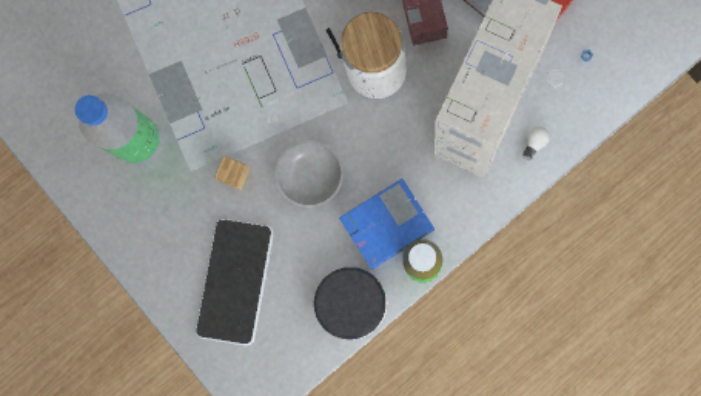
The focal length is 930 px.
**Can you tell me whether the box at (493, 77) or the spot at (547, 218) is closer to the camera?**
box at (493, 77)

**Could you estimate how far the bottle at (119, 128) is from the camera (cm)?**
104.5

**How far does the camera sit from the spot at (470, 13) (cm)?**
116.6

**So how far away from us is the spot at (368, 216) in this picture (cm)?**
111.3

